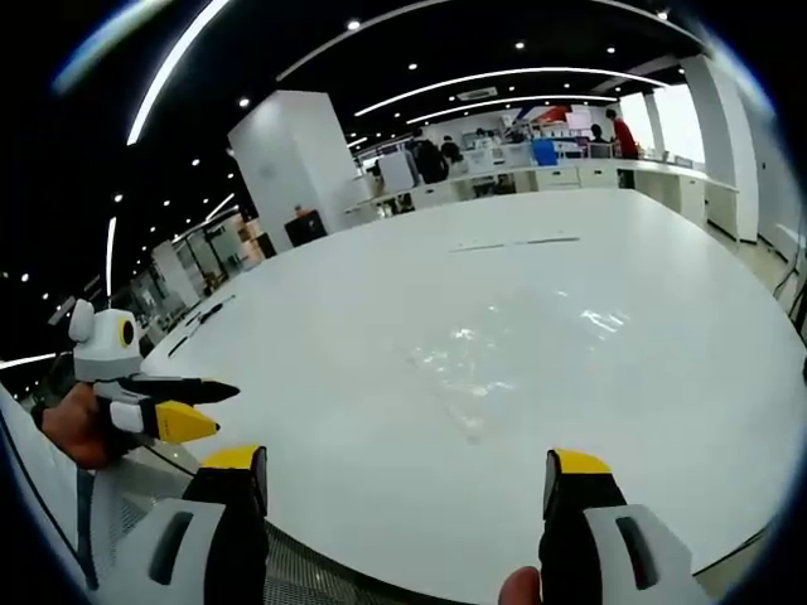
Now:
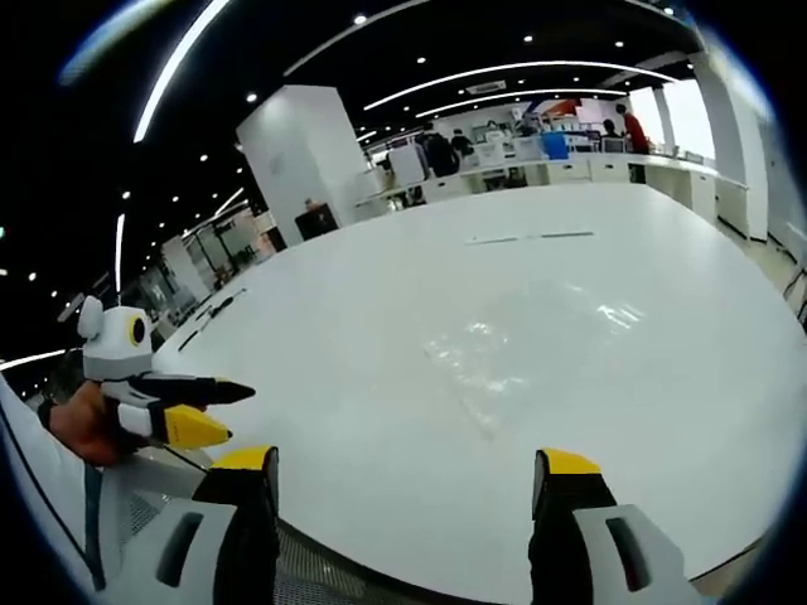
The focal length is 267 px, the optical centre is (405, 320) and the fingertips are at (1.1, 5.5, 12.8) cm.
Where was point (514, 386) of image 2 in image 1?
[499, 390]
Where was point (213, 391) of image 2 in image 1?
[200, 389]
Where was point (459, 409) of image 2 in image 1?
[444, 413]
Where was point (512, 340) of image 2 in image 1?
[498, 346]
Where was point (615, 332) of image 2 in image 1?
[603, 336]
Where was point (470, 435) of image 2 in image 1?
[457, 439]
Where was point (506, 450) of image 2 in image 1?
[494, 454]
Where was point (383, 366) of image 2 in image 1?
[369, 371]
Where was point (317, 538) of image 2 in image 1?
[304, 542]
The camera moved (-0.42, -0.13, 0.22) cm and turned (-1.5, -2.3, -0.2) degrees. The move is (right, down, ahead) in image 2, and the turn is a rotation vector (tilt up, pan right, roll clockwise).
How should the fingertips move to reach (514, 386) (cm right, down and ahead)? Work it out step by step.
In image 1: (499, 390)
Lens distortion: small
Corrected for the turn = (499, 390) rotated by (1.5, 2.3, 0.2) degrees = (510, 384)
Parallax in x = 510 - 514 = -4 px, too small to triangulate
Depth ≈ 23.2 cm
Right of the camera ≈ 10.3 cm
Down from the camera ≈ 6.3 cm
From the fingertips = (right, down, depth) - fingertips = (10.3, 6.3, 23.2) - (1.1, 5.5, 12.8) = (9.2, 0.8, 10.4) cm
Would closing now pinch that exact spot? no
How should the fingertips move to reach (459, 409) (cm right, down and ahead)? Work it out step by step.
In image 1: (444, 413)
Lens distortion: small
Corrected for the turn = (444, 413) rotated by (1.5, 2.3, 0.2) degrees = (454, 406)
Parallax in x = 454 - 459 = -5 px, too small to triangulate
Depth ≈ 23.5 cm
Right of the camera ≈ 5.0 cm
Down from the camera ≈ 8.3 cm
From the fingertips = (right, down, depth) - fingertips = (5.0, 8.3, 23.5) - (1.1, 5.5, 12.8) = (3.9, 2.8, 10.7) cm
Would closing now pinch that exact spot? no
